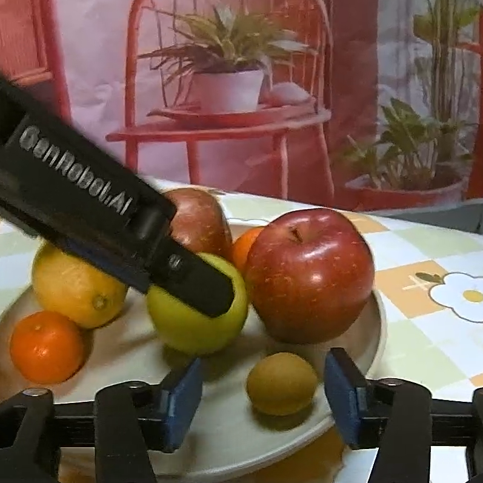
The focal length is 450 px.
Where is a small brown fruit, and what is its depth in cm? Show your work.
Location: (282, 383)
Edges: (272, 355), (292, 416)
Size in the image = √((292 - 272)² + (416 - 355)²) = 64 px
Actual size ≈ 2.6 cm
Distance = focal length × actual size / size in the image = 450 × 2.6 / 64 = 18.3 cm
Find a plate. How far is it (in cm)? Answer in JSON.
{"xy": [229, 438], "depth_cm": 17.1}
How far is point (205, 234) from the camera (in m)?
0.234
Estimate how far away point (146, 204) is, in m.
0.122
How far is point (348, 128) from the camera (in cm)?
95.3
